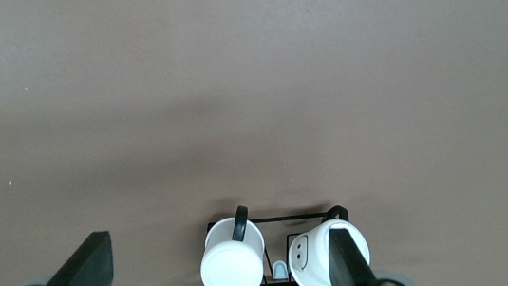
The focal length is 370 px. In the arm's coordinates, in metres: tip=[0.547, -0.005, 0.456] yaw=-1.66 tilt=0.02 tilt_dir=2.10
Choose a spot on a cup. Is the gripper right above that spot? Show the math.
Cup: pixel (231, 264)
Where the gripper would land: (241, 102)
Error right in the image ≈ -0.013 m
Error up in the image ≈ -0.205 m
Image right, in the arm's axes = (cos(yaw), sin(yaw)) = (cos(-1.66), sin(-1.66)) = (-0.089, -0.996)
Image up, in the arm's axes = (-sin(yaw), cos(yaw)) = (0.996, -0.089)
Move = error right * image right + error up * image up = -0.013 * (-0.089, -0.996) + (-0.205) * (0.996, -0.089) = (-0.203, 0.031) m
New position = tip + move = (0.547, -0.005) + (-0.203, 0.031) = (0.344, 0.026) m
Length of the move = sqrt((-0.203)^2 + 0.031^2) = 0.205 m
Lined up (within 0.02 m)? 0.205 >= 0.02, so no
